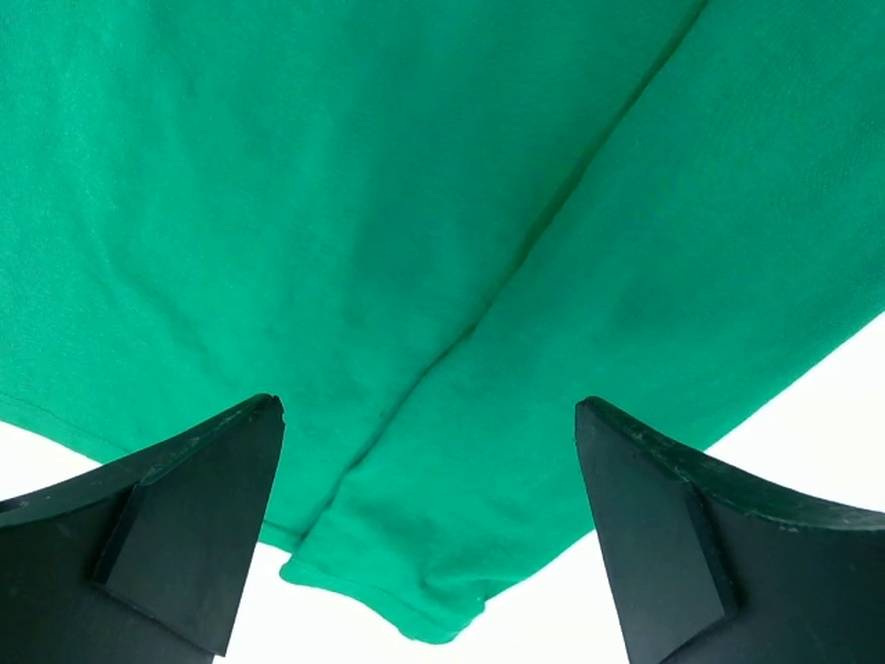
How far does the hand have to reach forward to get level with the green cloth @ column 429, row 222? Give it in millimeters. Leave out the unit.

46

